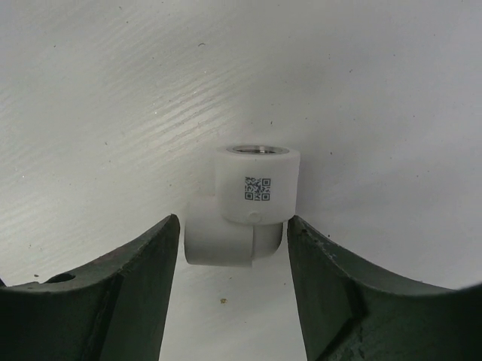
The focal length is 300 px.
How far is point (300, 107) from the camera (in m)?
0.145
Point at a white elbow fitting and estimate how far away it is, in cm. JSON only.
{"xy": [233, 229], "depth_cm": 12.9}
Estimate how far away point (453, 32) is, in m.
0.135
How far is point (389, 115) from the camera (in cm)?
14.5
